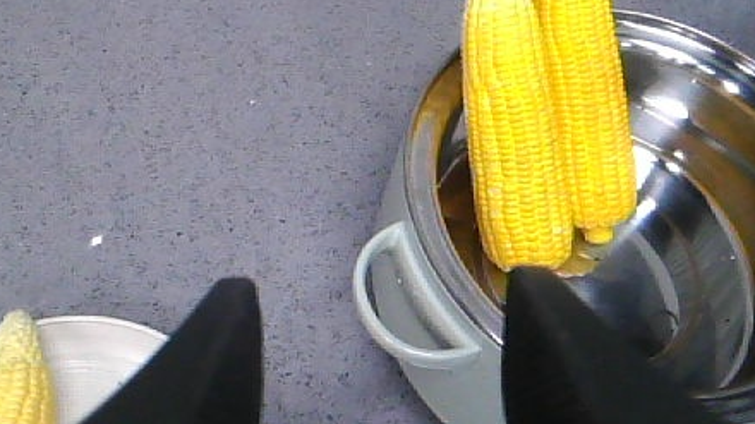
L/R offset to the corn at (9, 416) from the tips?
1: 16.8 centimeters to the left
2: 16.8 centimeters to the right
Answer:
1
L/R offset to the pot from the tips?
1: 20.4 centimeters to the left
2: 20.4 centimeters to the right
Answer:
2
L/R offset to the beige plate at (93, 352) from the tips?
1: 15.0 centimeters to the left
2: 15.0 centimeters to the right
Answer:
1
Tell me how much farther the gripper must advance to line up with the pot.
1: 15.5 centimeters
2: 30.0 centimeters
3: 58.3 centimeters
4: 113.1 centimeters
Answer:
2
Along the hand's up/down axis, how far is the corn at (9, 416) from the gripper's pointing line?
1: 19.5 centimeters down
2: 19.5 centimeters up
Answer:
1
Tell me the along-axis distance from the gripper's tips to the beige plate at (93, 352).
1: 6.3 centimeters
2: 3.0 centimeters
3: 27.7 centimeters
4: 13.2 centimeters
Answer:
3
How far forward must the end effector still travel before its fingertips draw even with the corn at (9, 416)?
1: 37.5 centimeters
2: 21.5 centimeters
Answer:
2
